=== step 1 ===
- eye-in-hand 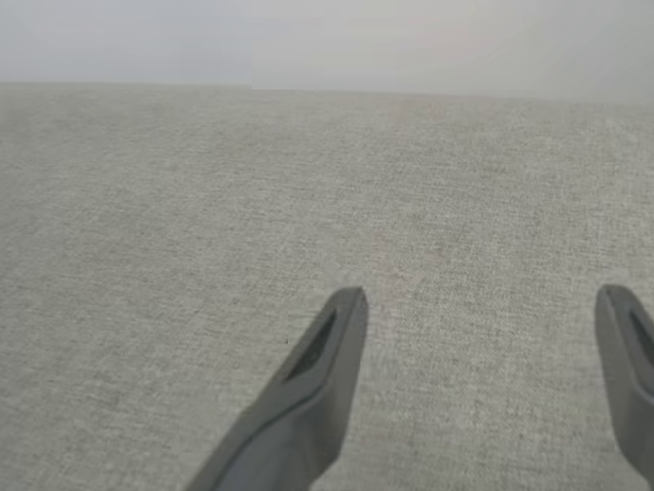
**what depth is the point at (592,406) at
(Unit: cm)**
14.7 centimeters.

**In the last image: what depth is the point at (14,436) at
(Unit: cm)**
19.4 centimeters.

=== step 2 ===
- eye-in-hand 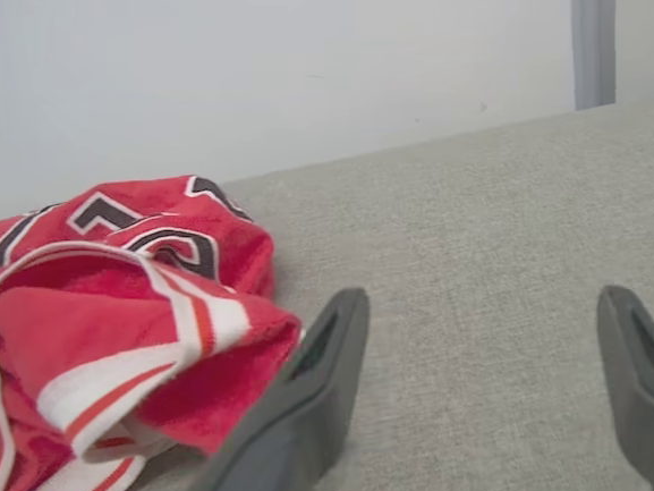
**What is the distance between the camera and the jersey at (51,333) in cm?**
19.4 centimeters.

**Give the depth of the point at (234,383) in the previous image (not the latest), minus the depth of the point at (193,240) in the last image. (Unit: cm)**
-5.9 centimeters.

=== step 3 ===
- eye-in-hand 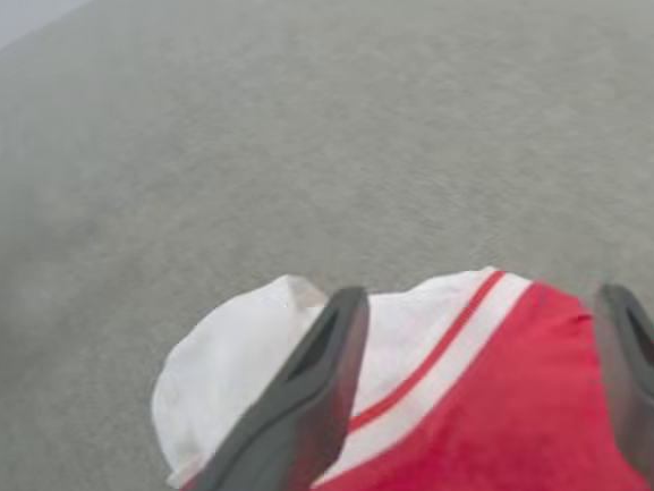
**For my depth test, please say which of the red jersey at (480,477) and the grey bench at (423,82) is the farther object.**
The grey bench.

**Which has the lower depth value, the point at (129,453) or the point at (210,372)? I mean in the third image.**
The point at (210,372).

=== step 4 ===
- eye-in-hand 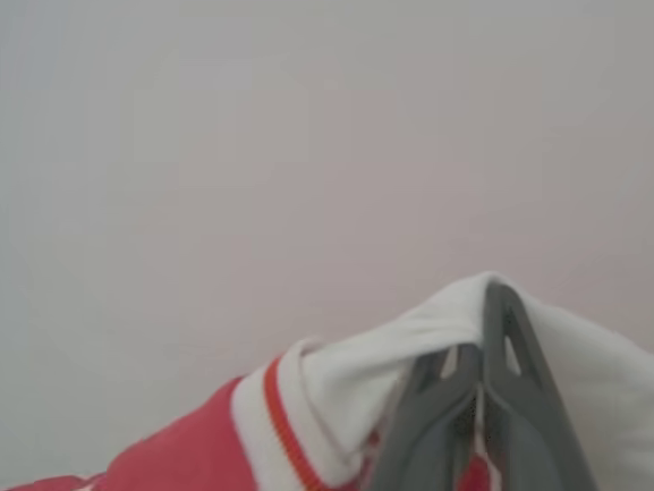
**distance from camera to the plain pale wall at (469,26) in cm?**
28.3 centimeters.

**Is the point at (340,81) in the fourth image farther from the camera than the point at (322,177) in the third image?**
Yes.

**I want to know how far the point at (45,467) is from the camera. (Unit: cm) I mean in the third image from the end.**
22.3 centimeters.

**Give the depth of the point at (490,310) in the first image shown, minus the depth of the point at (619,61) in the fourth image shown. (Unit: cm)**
-7.8 centimeters.

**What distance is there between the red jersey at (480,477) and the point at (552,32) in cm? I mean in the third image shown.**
25.2 centimeters.

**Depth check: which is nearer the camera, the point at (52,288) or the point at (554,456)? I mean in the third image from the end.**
The point at (554,456).

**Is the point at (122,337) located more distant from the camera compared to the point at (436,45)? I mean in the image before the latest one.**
No.

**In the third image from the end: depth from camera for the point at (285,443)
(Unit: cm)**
8.4 centimeters.

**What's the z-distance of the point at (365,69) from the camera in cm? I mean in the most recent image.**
31.7 centimeters.

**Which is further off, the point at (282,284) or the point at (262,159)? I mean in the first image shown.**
The point at (262,159).

